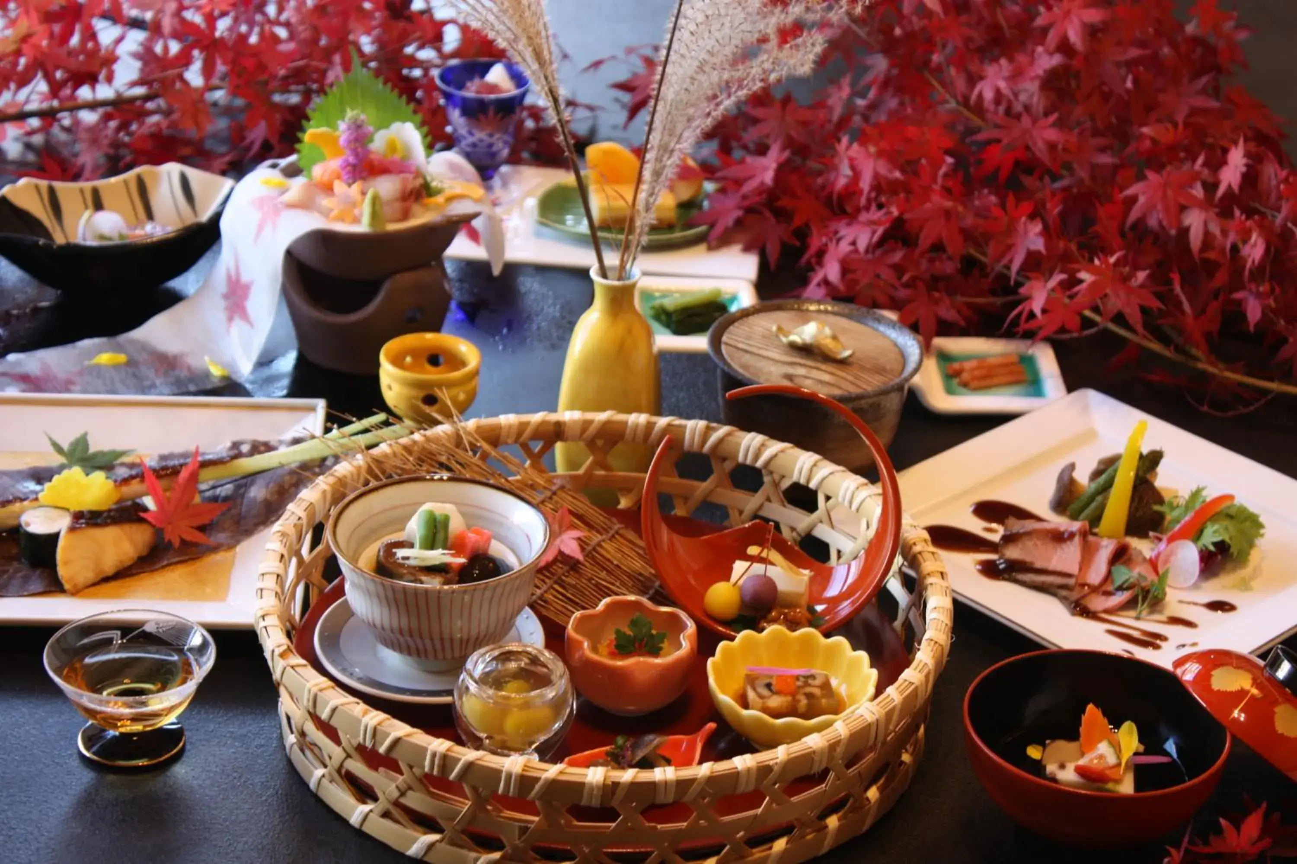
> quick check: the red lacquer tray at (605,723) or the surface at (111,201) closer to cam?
red lacquer tray at (605,723)
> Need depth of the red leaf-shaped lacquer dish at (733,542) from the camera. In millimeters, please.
1029
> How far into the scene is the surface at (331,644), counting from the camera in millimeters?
930
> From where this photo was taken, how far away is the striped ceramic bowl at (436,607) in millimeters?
885
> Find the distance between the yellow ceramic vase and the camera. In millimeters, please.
1109
